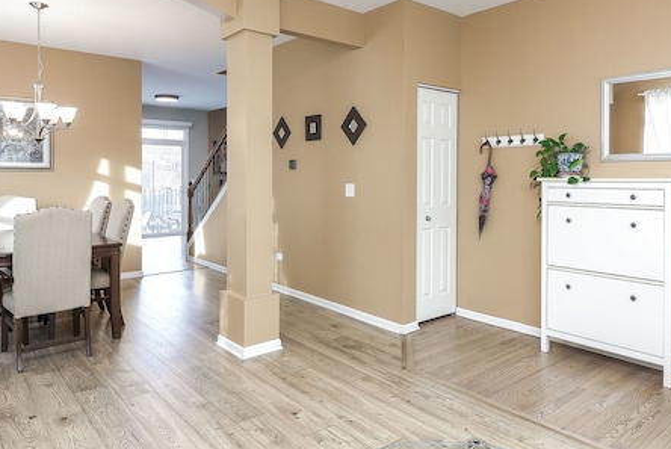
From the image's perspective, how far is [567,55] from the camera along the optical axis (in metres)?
3.59

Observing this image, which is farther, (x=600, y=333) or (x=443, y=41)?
(x=443, y=41)

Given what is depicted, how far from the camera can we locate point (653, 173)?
320 centimetres

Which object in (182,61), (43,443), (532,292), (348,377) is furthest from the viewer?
(182,61)

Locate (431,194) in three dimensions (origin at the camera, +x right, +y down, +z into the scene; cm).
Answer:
(84, -27, 424)

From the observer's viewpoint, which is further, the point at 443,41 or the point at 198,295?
the point at 198,295

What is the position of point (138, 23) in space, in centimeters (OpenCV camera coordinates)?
(-187, -191, 461)

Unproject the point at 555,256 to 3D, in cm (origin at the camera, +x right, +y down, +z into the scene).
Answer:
(156, 22, 346)

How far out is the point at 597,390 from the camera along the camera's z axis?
9.70 ft

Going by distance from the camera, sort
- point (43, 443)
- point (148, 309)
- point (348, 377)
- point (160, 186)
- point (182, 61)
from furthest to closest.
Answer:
point (160, 186)
point (182, 61)
point (148, 309)
point (348, 377)
point (43, 443)

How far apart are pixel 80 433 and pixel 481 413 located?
2.06 m

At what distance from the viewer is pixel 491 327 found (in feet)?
13.8

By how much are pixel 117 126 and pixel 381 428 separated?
5.04 meters

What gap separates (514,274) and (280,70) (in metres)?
3.26

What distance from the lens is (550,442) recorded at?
2415 millimetres

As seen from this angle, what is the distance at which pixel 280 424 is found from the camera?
2650 millimetres

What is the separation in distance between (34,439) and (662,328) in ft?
11.5

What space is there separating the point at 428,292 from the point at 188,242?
4.60 m

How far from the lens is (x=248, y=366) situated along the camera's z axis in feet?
11.2

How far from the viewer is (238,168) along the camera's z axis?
361cm

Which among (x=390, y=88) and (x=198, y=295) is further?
(x=198, y=295)

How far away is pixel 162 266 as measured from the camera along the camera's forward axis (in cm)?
702

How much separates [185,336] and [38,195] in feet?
9.46
